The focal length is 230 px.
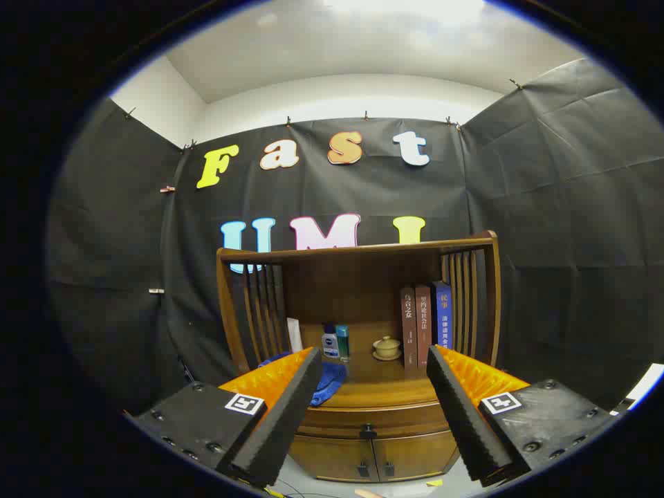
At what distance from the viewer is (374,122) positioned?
129.1 cm

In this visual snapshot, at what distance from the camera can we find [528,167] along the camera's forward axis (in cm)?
67.6

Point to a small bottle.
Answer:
(330, 344)

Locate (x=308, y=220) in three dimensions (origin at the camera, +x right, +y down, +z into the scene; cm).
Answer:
(-12.4, -16.2, 114.3)

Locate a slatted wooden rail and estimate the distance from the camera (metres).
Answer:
(357, 250), 0.388 metres

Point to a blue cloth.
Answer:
(328,380)

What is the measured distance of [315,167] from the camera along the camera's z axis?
120.9 centimetres

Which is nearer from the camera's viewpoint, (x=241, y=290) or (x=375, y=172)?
(x=241, y=290)

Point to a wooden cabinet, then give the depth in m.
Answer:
(371,415), 0.336 m

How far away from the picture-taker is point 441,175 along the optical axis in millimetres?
1141

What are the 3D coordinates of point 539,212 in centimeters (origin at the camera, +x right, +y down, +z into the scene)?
(83.8, -19.2, 62.9)

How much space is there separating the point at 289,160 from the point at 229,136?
62.6 centimetres

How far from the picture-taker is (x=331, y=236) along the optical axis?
1114 mm

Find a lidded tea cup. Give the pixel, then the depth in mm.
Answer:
(386, 347), 584 mm

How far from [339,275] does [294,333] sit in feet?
0.851

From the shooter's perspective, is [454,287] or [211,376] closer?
[454,287]

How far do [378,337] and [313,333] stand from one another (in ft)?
0.724

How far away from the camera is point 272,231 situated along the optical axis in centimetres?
115.2

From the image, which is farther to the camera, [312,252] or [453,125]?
[453,125]

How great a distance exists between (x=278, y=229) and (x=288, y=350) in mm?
705

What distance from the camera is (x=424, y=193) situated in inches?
44.17

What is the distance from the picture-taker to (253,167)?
124.1 centimetres
